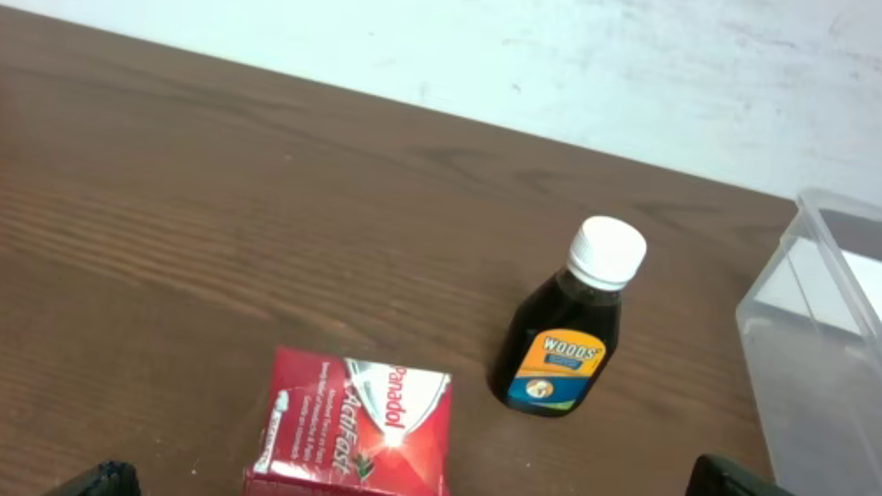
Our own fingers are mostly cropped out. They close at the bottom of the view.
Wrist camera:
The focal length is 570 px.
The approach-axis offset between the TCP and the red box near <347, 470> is 10.4 centimeters.
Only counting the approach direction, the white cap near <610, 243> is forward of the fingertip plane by 16.3 centimeters.
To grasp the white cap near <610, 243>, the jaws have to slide right.
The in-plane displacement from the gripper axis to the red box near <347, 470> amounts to 2.1 centimeters to the left and 9.6 centimeters down.
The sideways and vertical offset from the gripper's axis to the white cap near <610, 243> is 9.2 centimeters to the right and 2.1 centimeters down.
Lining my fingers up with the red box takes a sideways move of 2.1 centimeters to the left.
